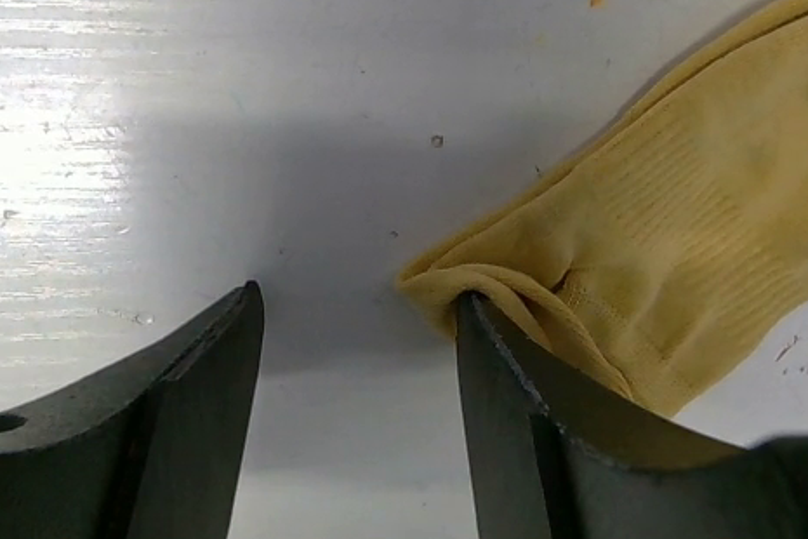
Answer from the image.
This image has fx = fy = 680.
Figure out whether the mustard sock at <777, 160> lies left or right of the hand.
Right.
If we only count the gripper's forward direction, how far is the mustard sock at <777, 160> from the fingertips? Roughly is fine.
0.03 m.
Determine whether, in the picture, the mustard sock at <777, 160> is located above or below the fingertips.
Above.
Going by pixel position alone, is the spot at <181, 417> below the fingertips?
Yes.
